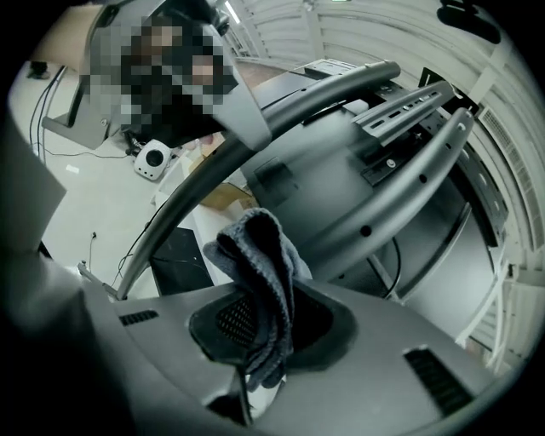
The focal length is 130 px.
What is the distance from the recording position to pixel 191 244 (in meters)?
0.49

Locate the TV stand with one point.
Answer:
[341, 86]

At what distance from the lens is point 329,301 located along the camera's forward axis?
2.41 inches

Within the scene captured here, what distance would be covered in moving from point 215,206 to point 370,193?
0.84 meters

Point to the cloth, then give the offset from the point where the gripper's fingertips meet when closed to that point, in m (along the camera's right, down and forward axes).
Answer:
[261,273], offset (-0.001, -0.021, -0.039)

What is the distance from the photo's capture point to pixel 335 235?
0.19 metres

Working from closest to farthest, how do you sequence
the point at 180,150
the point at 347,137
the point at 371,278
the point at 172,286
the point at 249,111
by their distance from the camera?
the point at 249,111
the point at 371,278
the point at 347,137
the point at 172,286
the point at 180,150

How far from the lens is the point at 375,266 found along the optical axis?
173 millimetres

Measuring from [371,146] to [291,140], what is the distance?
16.5 cm

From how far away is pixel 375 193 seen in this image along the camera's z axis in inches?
7.08

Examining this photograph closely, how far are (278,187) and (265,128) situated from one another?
0.14m

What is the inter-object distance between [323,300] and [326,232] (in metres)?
0.14

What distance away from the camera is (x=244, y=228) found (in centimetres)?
7.6

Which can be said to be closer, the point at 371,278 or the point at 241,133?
the point at 241,133

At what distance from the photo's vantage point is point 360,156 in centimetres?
20.2

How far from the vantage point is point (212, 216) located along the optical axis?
755 mm

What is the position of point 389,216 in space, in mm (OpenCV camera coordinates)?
(183, 2, 166)

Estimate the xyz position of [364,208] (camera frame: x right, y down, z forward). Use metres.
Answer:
(0.141, -0.012, 0.182)

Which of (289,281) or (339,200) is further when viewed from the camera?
(339,200)
